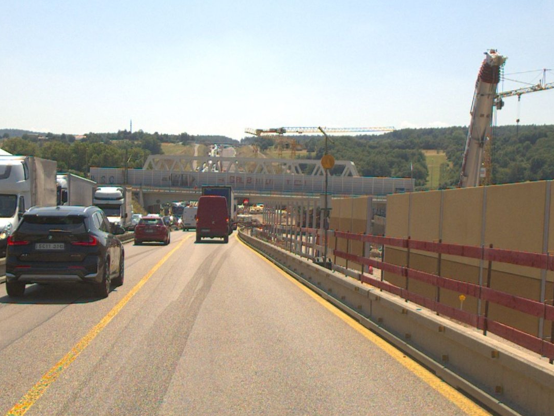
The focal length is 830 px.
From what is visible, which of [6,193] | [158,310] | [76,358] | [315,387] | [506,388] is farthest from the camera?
[6,193]

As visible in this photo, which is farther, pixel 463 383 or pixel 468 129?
pixel 468 129

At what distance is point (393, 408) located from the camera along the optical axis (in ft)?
22.2

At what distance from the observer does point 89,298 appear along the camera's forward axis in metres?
14.8

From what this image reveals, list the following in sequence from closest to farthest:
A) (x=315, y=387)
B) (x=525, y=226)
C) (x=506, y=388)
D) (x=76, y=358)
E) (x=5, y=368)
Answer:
(x=506, y=388) → (x=315, y=387) → (x=5, y=368) → (x=76, y=358) → (x=525, y=226)

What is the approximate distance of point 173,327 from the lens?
11.2 m

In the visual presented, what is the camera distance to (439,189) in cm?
3258

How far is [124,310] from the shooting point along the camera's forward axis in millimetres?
13255

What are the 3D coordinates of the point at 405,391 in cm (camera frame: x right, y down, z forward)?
(113, 155, 745)

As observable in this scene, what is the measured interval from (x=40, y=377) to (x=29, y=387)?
1.82ft

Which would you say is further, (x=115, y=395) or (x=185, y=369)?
(x=185, y=369)

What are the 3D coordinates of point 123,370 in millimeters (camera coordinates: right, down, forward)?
(-1498, 1513, 8057)

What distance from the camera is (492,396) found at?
699 centimetres

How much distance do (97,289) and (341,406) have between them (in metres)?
8.38

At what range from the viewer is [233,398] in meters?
6.98

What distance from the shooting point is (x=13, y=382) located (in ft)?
24.4

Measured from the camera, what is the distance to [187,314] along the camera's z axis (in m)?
12.7

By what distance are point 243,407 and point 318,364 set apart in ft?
7.10

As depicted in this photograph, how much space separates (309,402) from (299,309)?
23.0 ft

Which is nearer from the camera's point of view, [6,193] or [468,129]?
[6,193]

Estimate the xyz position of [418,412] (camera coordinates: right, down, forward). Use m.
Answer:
(1.13, 1.55, 6.68)

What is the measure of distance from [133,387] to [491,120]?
40969 mm

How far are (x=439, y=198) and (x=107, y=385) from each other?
1034 inches
